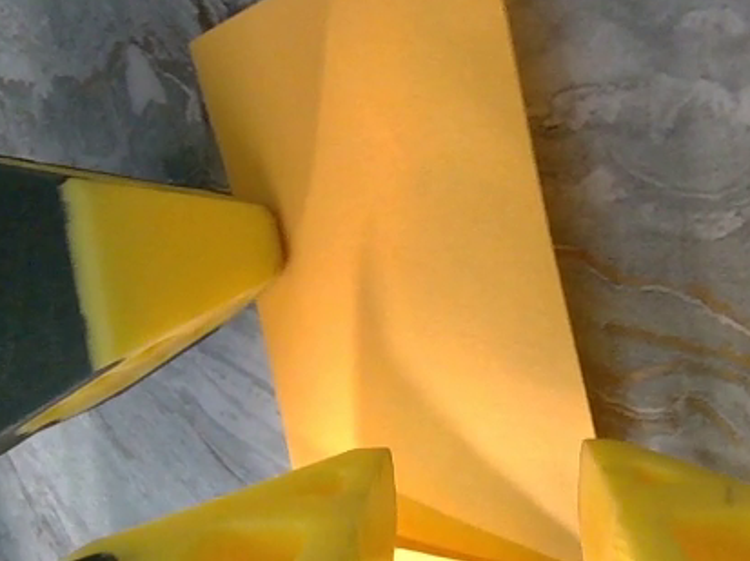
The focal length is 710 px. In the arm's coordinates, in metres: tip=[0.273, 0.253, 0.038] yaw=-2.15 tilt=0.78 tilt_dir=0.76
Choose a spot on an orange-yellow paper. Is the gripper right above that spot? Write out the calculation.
Orange-yellow paper: at (362, 91)
Where the gripper would land: (574, 419)
Error right in the picture ≈ -0.043 m
Error up in the picture ≈ 0.047 m
Picture right, in the arm's axes = (cos(yaw), sin(yaw)) = (cos(-2.15), sin(-2.15)) = (-0.547, -0.837)
Picture up, in the arm's axes = (-sin(yaw), cos(yaw)) = (0.837, -0.547)
Move = error right · picture right + error up · picture up = -0.043 · (-0.547, -0.837) + 0.047 · (0.837, -0.547) = (0.063, 0.010) m
New position = tip + move = (0.273, 0.253) + (0.063, 0.010) = (0.336, 0.263) m
Length of the move = √(0.063² + 0.010²) = 0.064 m
Lined up (within 0.02 m)? 0.064 ≥ 0.02, so no
